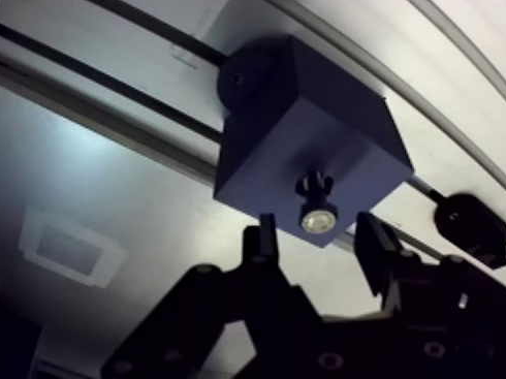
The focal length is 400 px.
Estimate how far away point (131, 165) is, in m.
0.266
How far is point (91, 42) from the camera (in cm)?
21.5
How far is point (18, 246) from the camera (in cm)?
34.2
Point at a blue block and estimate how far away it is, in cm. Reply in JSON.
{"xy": [310, 122], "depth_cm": 16.9}
